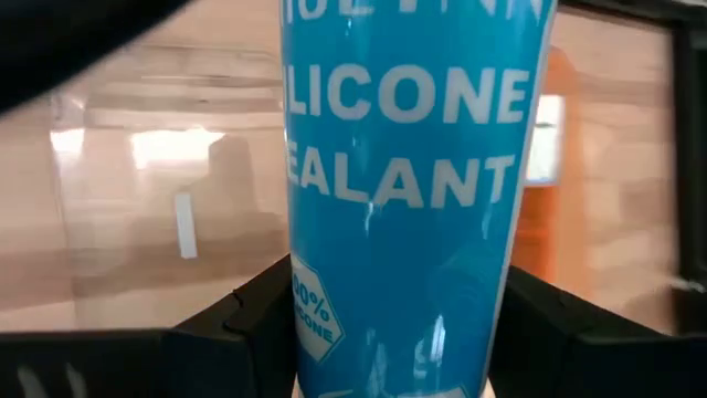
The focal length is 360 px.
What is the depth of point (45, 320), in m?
0.20
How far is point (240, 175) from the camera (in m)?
0.24
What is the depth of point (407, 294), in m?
0.06
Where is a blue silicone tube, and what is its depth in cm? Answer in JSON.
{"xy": [413, 72], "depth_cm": 5.4}
